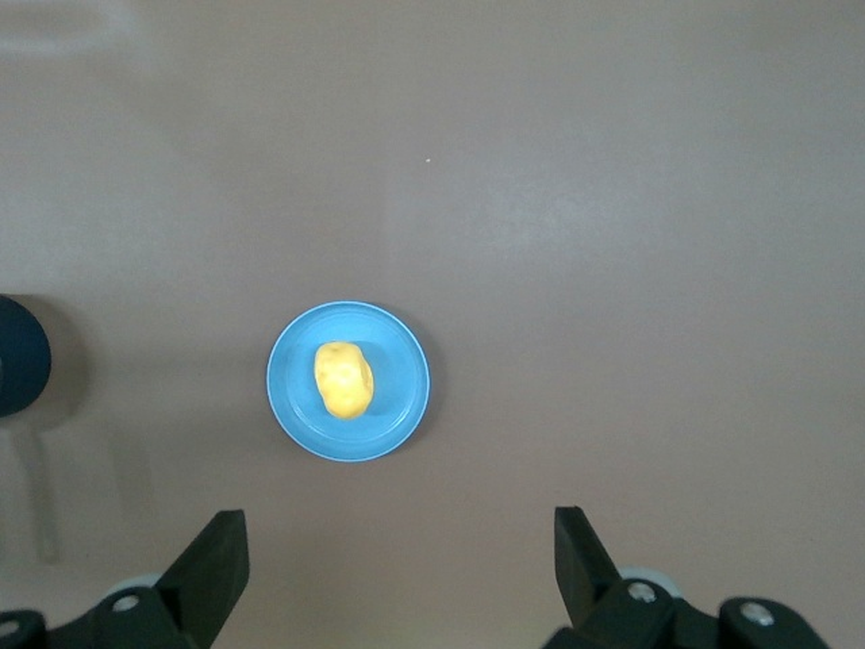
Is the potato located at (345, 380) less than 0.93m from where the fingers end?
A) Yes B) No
A

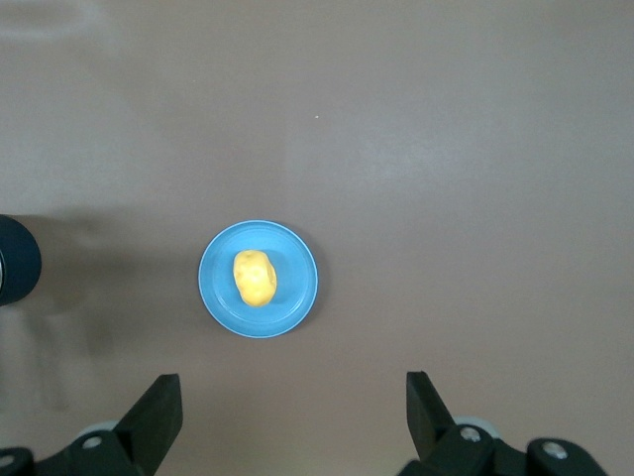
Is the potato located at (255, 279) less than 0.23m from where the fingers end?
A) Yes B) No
B

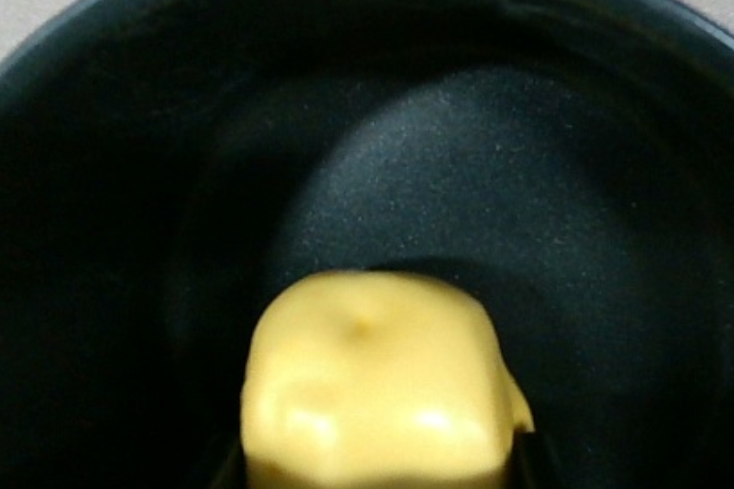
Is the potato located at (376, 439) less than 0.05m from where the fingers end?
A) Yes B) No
A

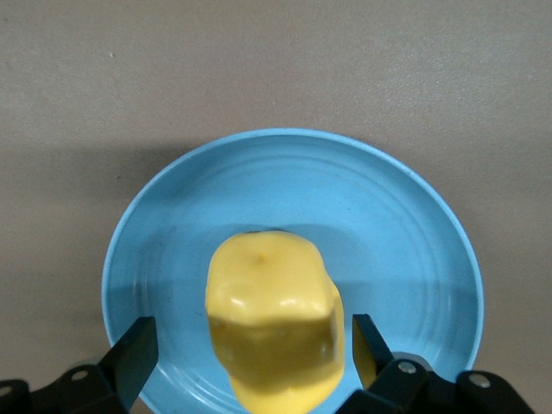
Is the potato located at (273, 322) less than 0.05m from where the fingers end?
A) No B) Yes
B

